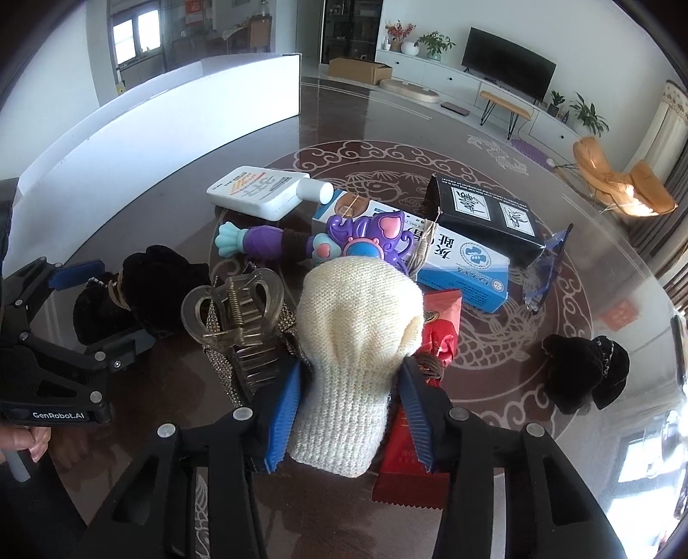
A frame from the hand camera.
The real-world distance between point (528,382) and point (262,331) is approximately 17 cm.
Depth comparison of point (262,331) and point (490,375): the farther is point (490,375).
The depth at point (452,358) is 13 cm.
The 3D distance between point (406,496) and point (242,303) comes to 12 cm.
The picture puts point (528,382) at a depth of 15 cm.
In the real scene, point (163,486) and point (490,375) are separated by 17 cm, point to point.
